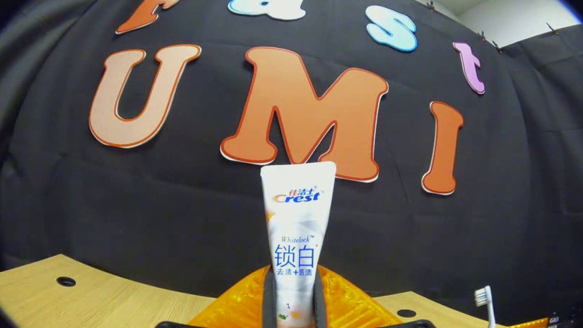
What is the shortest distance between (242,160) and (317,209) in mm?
391

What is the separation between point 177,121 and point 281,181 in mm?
446

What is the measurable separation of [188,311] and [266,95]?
0.609 metres

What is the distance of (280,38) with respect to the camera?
55.1cm

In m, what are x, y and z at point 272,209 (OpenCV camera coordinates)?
(-0.011, 0.029, 0.127)

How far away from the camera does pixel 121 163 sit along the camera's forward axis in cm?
44.1

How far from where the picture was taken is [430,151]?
2.037ft

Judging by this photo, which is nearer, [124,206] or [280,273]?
[280,273]

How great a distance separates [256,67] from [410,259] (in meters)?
0.756

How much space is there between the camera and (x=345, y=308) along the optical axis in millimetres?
84

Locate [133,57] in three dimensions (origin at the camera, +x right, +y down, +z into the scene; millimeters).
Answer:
(-446, -352, 464)

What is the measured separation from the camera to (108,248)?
41.4 cm

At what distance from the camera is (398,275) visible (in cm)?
56.8

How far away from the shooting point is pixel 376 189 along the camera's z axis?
0.566 m

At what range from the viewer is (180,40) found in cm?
49.2

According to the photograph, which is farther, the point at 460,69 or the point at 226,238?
the point at 460,69

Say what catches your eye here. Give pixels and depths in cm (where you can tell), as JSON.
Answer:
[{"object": "toothbrush", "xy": [485, 298]}, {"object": "white toothpaste tube", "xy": [298, 221], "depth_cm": 12.1}, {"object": "wooden table", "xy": [122, 321]}]

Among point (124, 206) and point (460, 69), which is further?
point (460, 69)
